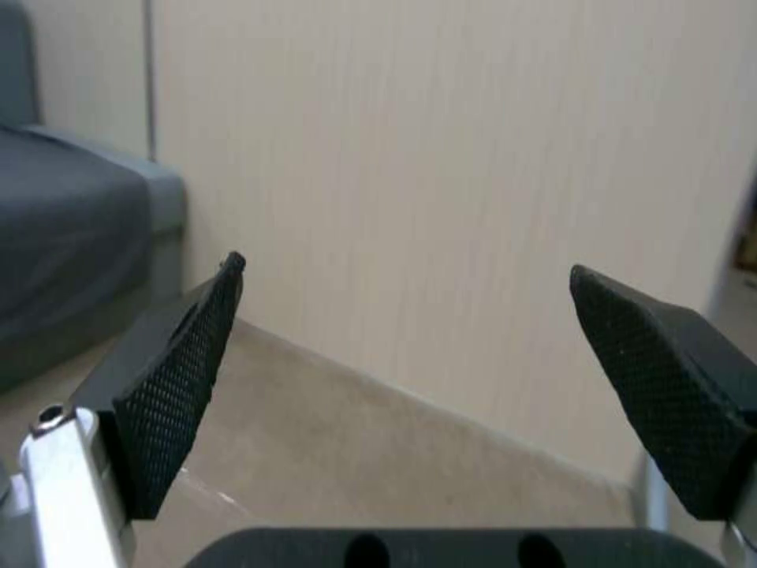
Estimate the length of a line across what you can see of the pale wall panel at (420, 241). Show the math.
True span ≈ 121.9 cm
Opposite edges: (192, 241), (729, 241)
Apparent span = 729 − 192 = 537 px
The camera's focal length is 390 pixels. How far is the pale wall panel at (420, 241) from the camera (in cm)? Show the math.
Depth = focal length × true span ÷ apparent span = 390 × 121.9 ÷ 537 = 88.5 cm
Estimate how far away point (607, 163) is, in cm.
73.0
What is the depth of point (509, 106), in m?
0.77
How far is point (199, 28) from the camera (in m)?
0.95
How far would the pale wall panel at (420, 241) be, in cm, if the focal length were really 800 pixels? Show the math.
Depth = focal length × true span ÷ apparent span = 800 × 121.9 ÷ 537 = 181.6 cm
